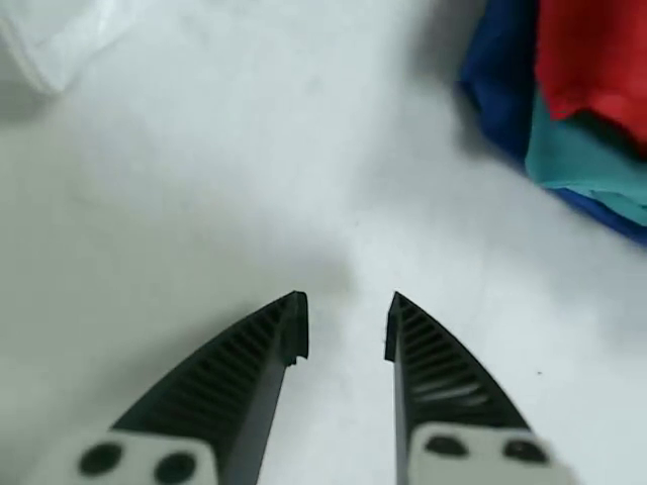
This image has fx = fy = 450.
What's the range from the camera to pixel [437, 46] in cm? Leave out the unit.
15.0
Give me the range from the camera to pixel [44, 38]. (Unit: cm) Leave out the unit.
12.3
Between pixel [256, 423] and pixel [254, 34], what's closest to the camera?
pixel [256, 423]
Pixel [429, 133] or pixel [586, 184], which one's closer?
pixel [586, 184]
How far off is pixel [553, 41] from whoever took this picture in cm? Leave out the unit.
11.2
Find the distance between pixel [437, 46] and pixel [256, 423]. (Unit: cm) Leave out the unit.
12.6
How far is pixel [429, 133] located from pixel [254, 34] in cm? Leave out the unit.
6.2
